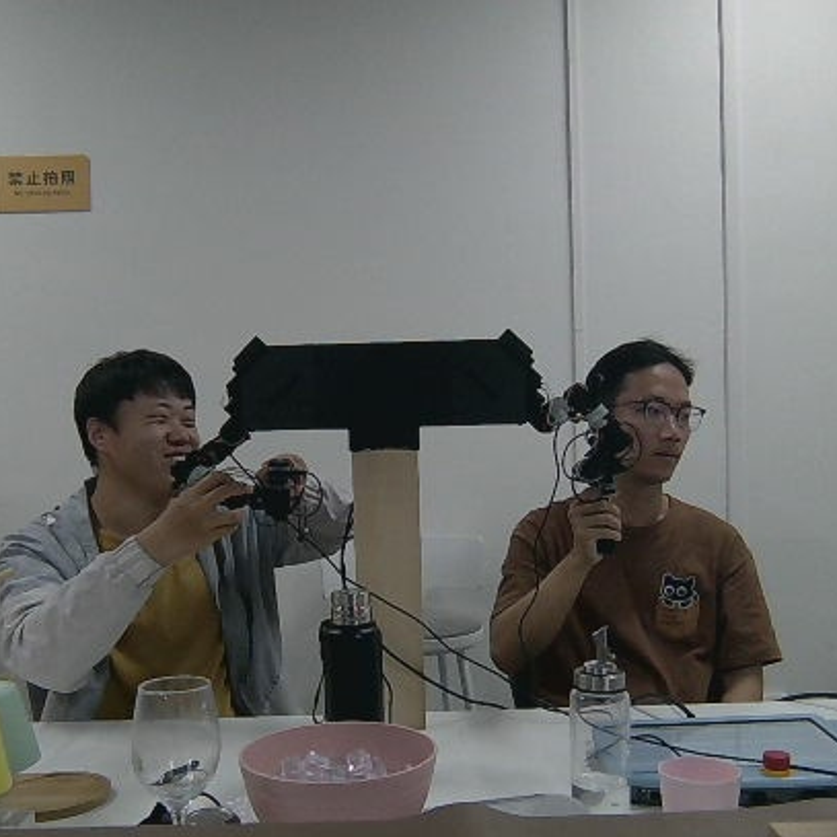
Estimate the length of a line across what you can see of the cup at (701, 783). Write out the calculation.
Real size ≈ 7.0 cm
Opposite edges: (661, 783), (739, 783)
Apparent size = 739 − 661 = 78 px
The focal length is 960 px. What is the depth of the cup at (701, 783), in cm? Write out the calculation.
Distance = focal length × real size ÷ apparent size = 960 × 7.0 ÷ 78 = 86.2 cm
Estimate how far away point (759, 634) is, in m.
1.723
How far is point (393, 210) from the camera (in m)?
2.630
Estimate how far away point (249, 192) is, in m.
2.611
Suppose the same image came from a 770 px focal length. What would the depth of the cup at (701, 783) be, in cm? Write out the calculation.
Distance = focal length × real size ÷ apparent size = 770 × 7.0 ÷ 78 = 69.1 cm
